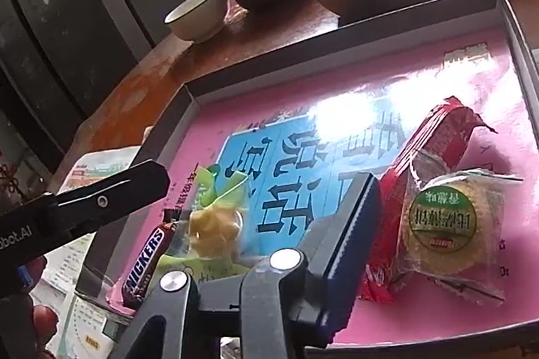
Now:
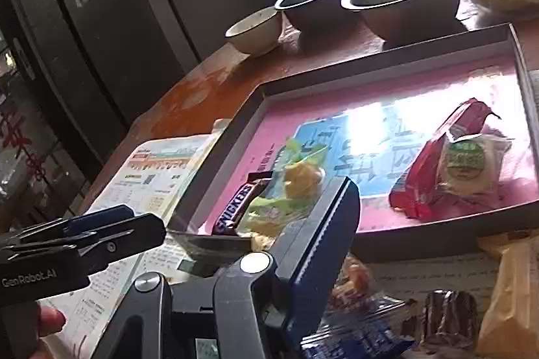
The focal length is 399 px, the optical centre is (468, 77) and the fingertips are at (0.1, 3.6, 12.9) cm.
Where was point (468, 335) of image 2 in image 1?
out of view
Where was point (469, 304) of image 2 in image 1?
out of view
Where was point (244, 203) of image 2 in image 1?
[151, 261]
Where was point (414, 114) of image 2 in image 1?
[370, 120]
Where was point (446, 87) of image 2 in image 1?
[415, 77]
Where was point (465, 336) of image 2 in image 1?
out of view
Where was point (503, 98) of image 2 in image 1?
[494, 95]
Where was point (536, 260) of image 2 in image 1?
out of view
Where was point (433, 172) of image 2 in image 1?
[393, 234]
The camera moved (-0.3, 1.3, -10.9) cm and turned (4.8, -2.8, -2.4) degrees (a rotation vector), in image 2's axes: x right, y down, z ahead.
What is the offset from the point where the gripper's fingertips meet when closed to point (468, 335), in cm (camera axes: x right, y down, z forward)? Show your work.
Same point in image 1: out of view, so can't triangulate
Depth by eye ≈ 16.7 cm
Right of the camera ≈ 0.0 cm
Down from the camera ≈ 12.7 cm
Offset = (right, down, depth) − fingertips = (0.0, 12.7, 16.7) − (0.1, 3.6, 12.9) = (-0.1, 9.1, 3.8) cm
Between the fingers? no
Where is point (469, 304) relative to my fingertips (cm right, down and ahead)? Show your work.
Same point in image 1: out of view, so can't triangulate
Depth by eye ≈ 18.3 cm
Right of the camera ≈ 0.1 cm
Down from the camera ≈ 11.7 cm
Offset = (right, down, depth) − fingertips = (0.1, 11.7, 18.3) − (0.1, 3.6, 12.9) = (0.0, 8.1, 5.4) cm
Between the fingers? no
